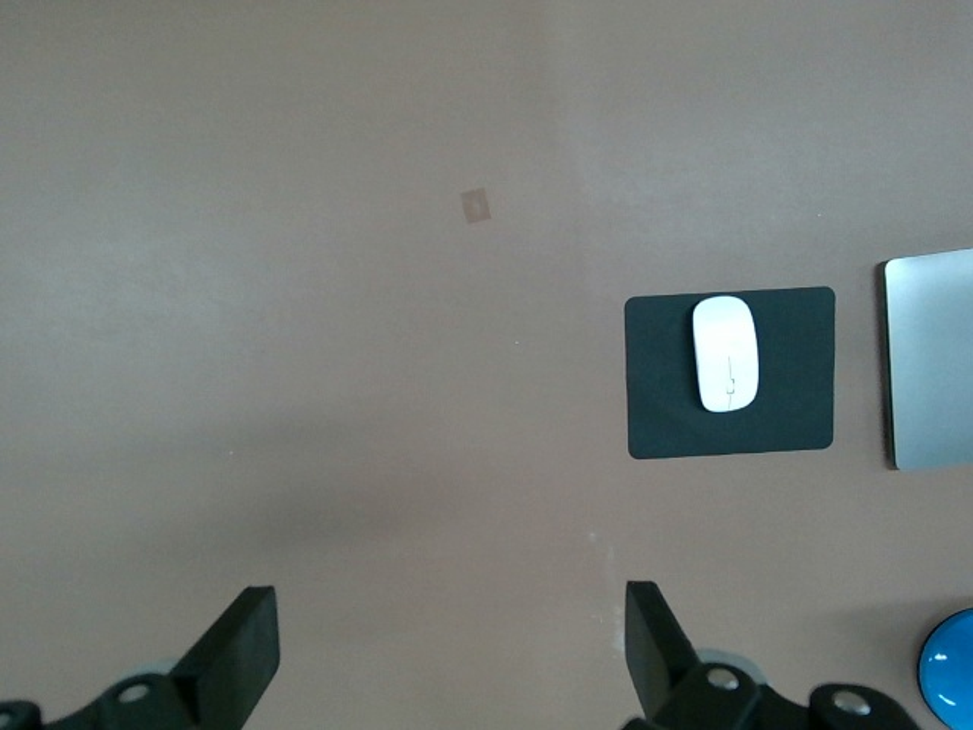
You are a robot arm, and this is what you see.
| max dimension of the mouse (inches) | 4 |
